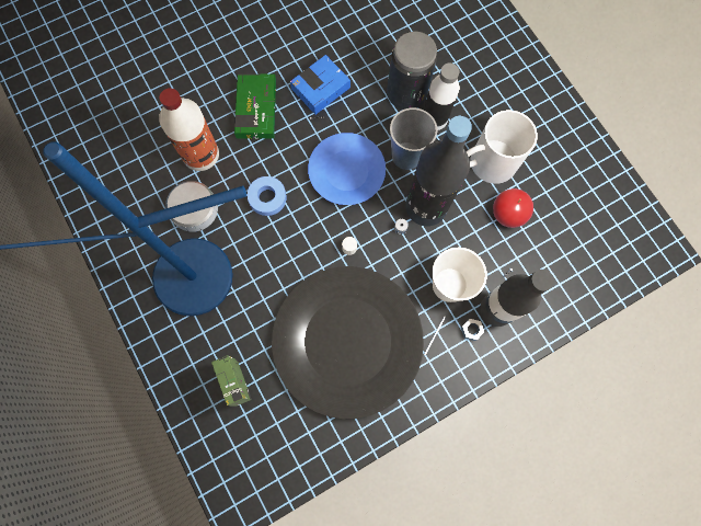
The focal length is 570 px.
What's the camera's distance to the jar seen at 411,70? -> Around 95.7 cm
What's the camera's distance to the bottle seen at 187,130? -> Around 90.8 cm
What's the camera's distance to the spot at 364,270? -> Around 98.6 cm
